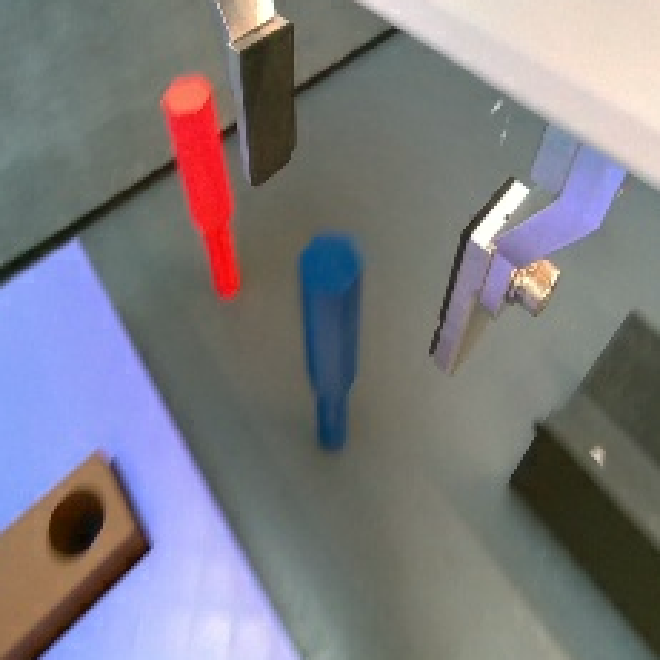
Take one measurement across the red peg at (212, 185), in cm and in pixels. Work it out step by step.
Physical size ≈ 2.0 cm
Edge pixels: (187, 191), (227, 183)
Size in the image = √((227 - 187)² + (191 - 183)²) = 41 px
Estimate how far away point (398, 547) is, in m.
0.208
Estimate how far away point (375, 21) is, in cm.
40.1
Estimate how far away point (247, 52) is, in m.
0.115
